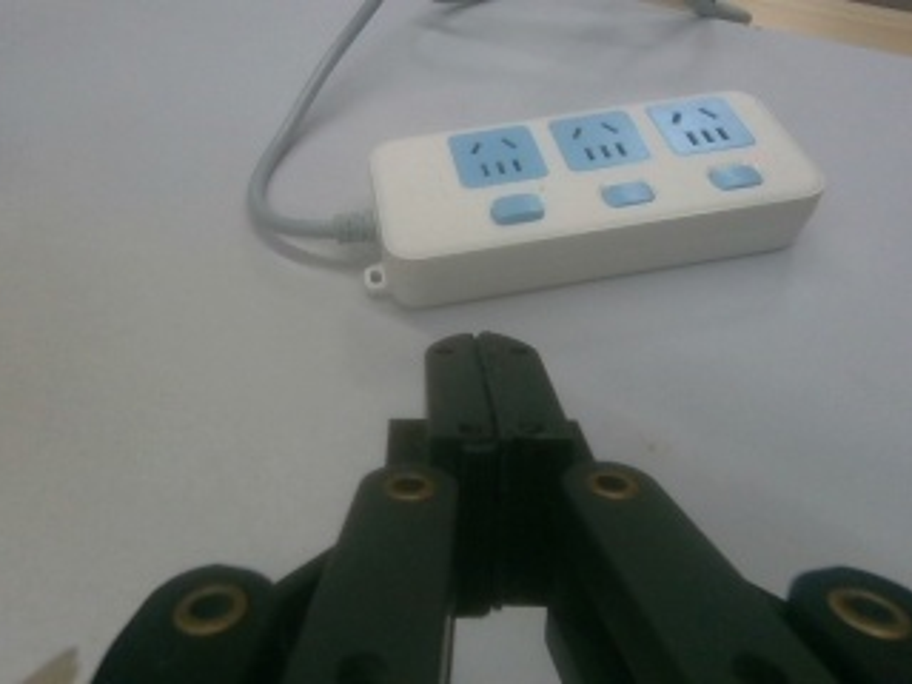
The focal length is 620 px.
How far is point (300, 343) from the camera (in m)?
0.235
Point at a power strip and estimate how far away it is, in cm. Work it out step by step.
Position in the image: (540, 203)
Edges: (380, 227), (809, 164)
Size in the image = √((809 − 380)² + (227 − 164)²) = 434 px
Actual size ≈ 16.4 cm
Depth = focal length × actual size / size in the image = 620 × 16.4 / 434 = 23.4 cm
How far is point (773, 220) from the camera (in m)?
0.230
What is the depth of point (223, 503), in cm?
19.9
